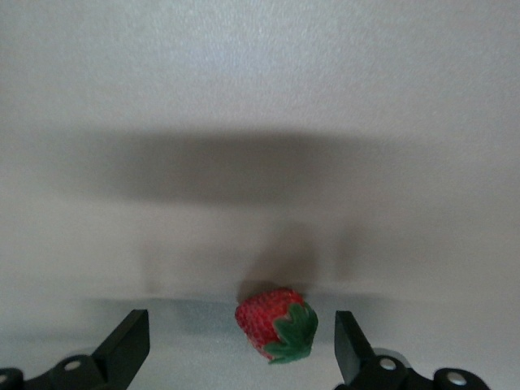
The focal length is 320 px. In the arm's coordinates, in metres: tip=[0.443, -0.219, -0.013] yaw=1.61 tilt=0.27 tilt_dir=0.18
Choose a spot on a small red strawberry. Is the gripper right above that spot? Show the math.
Small red strawberry: at (279, 322)
Going straight down, the gripper lands at: (242, 317)
Gap right in the image ≈ 0.017 m
Gap up in the image ≈ 0.017 m
Image right, in the arm's axes = (cos(yaw), sin(yaw)) = (cos(1.61), sin(1.61)) = (-0.039, 0.999)
Image up, in the arm's axes = (-sin(yaw), cos(yaw)) = (-0.999, -0.039)
Move = gap right × image right + gap up × image up = 0.017 × (-0.039, 0.999) + 0.017 × (-0.999, -0.039) = (-0.018, 0.016) m
New position = tip + move = (0.443, -0.219) + (-0.018, 0.016) = (0.425, -0.203) m
Distance to move = √((-0.018)² + 0.016²) = 0.024 m
Lined up (within 0.02 m)? 0.024 ≥ 0.02, so no
